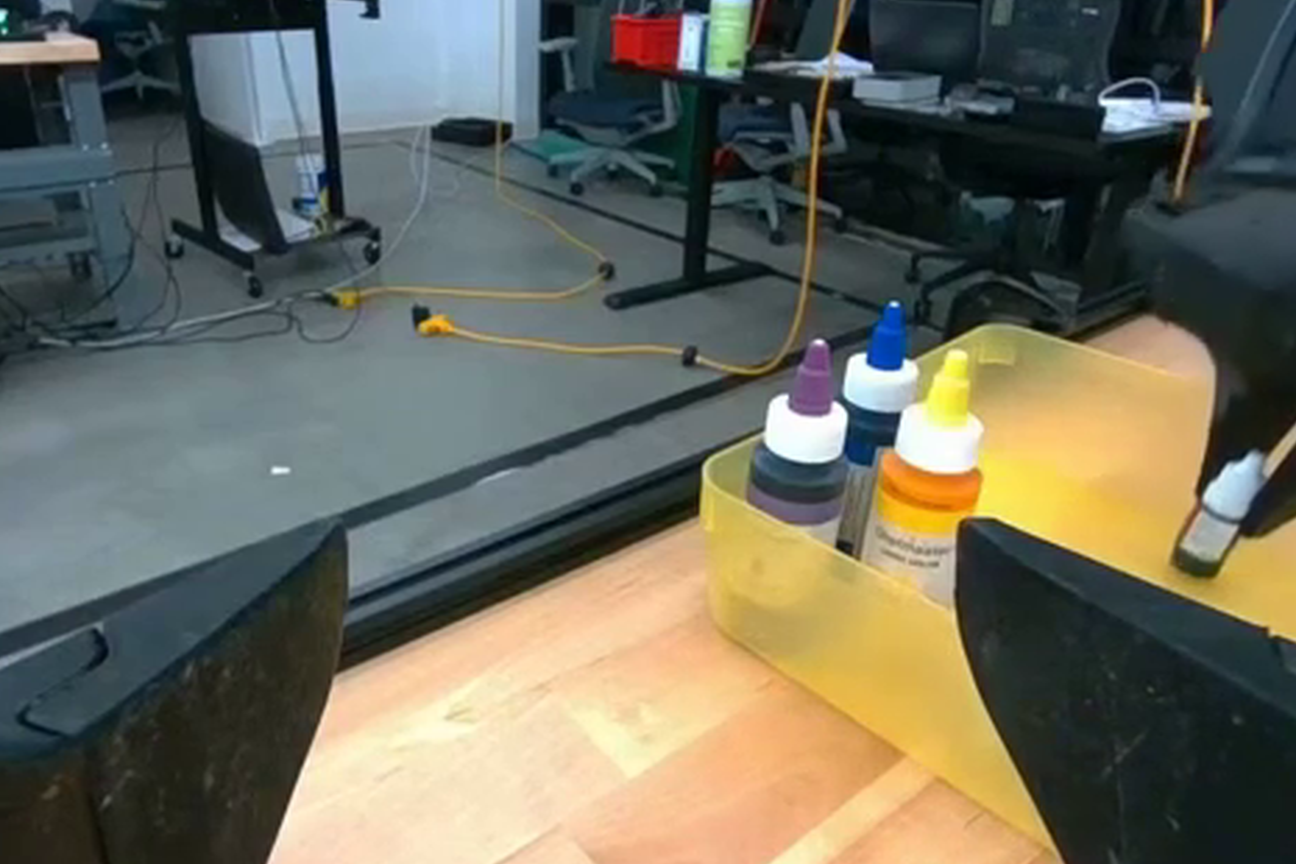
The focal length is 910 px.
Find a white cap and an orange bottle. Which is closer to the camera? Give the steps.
White cap: at (1230, 494), depth: about 34.2 cm
Orange bottle: at (929, 491), depth: about 30.1 cm
Depths: 30.1 < 34.2
Closer: orange bottle
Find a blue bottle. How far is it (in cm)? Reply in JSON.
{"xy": [879, 394], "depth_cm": 34.3}
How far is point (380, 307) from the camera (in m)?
2.965
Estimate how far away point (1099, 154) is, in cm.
174.5
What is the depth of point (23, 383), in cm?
242.4
